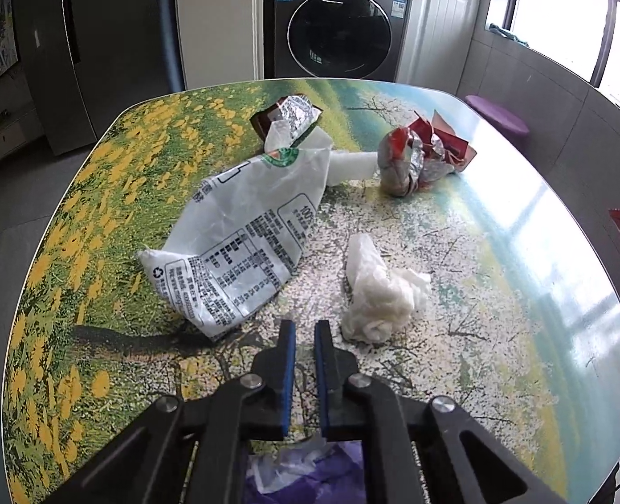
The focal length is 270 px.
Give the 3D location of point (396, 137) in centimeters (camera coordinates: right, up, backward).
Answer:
(5.5, 7.3, -15.7)

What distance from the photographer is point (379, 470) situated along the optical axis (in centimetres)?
4.6

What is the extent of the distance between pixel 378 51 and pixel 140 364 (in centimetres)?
138.5

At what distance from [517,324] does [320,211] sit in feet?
0.520

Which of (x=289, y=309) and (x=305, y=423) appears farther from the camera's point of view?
(x=289, y=309)

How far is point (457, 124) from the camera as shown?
1.031 ft

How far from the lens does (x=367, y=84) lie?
373 millimetres

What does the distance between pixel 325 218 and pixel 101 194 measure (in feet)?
0.676

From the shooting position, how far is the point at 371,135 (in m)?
0.262

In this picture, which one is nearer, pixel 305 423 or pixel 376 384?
pixel 376 384

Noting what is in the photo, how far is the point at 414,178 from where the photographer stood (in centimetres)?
19.1

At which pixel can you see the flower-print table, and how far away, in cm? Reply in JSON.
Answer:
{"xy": [510, 268], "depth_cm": 16.6}

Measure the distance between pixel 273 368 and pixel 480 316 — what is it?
131mm

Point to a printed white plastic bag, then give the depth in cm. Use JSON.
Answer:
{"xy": [242, 232], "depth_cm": 14.3}

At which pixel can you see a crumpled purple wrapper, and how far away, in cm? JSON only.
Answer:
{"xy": [305, 482], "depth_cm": 8.8}

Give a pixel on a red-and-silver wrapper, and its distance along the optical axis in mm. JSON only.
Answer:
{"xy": [416, 157], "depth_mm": 201}

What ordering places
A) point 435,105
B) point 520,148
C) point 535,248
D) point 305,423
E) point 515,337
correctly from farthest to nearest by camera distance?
point 520,148 → point 435,105 → point 535,248 → point 515,337 → point 305,423

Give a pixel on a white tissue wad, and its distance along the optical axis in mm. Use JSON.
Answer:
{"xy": [376, 299], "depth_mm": 122}

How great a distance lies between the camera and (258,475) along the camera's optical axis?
89 millimetres

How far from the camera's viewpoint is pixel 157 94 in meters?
0.953

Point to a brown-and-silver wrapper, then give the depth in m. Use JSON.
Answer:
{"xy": [291, 116], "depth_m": 0.216}

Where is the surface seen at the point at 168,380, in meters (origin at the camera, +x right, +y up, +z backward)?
(-0.071, -0.064, -0.113)

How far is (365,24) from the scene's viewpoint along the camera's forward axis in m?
0.882
